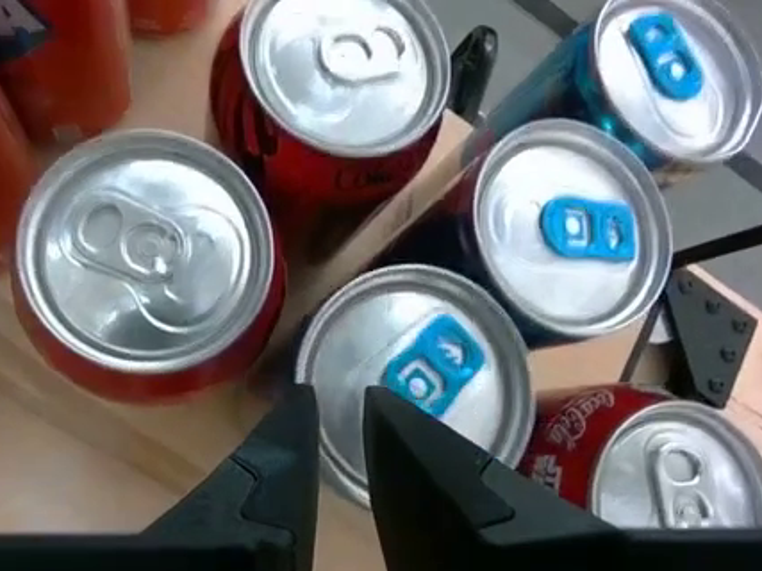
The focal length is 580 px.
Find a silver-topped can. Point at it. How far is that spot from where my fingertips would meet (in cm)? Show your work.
Where the fingertips would meet: pixel (353, 415), depth ≈ 10.9 cm
Silver-topped can: pixel (548, 223), depth ≈ 13.1 cm
Ahead = object depth - fingertip depth = 13.1 - 10.9 = 2.2 cm
Right of the fingertips ≈ 4.7 cm
Down from the fingertips ≈ -3.9 cm
Distance = √(ahead² + right² + down²) = √(2.2² + 4.7² + (-3.9)²) = 6.5 cm
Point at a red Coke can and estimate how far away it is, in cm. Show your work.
Position in the image: (149, 284)
Edges: (101, 138), (185, 392)
Size in the image = √((185 - 101)² + (392 - 138)²) = 268 px
Actual size ≈ 5.9 cm
Depth = focal length · actual size / size in the image = 580 · 5.9 / 268 = 12.8 cm
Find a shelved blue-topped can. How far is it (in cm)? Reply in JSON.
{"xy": [652, 74], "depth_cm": 14.4}
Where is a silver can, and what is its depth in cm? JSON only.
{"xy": [684, 479], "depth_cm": 14.0}
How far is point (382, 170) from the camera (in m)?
0.14
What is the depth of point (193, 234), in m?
0.12
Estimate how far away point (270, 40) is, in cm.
13.8
